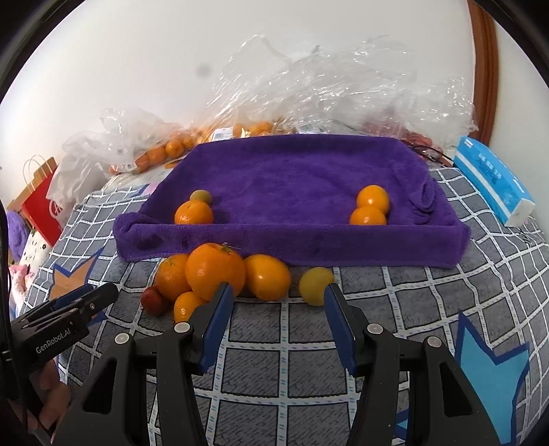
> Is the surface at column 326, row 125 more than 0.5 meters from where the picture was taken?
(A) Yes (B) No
(B)
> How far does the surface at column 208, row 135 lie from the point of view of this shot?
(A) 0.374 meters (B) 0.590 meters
(A)
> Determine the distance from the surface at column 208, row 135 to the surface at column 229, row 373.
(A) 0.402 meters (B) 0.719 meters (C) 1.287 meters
(A)
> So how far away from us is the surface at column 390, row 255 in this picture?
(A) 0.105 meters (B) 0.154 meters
(B)
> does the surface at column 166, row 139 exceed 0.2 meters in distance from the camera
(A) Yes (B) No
(A)
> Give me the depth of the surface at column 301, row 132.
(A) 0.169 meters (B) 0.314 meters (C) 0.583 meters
(B)
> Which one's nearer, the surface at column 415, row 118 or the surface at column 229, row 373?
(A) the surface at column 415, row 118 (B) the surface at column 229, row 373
(B)
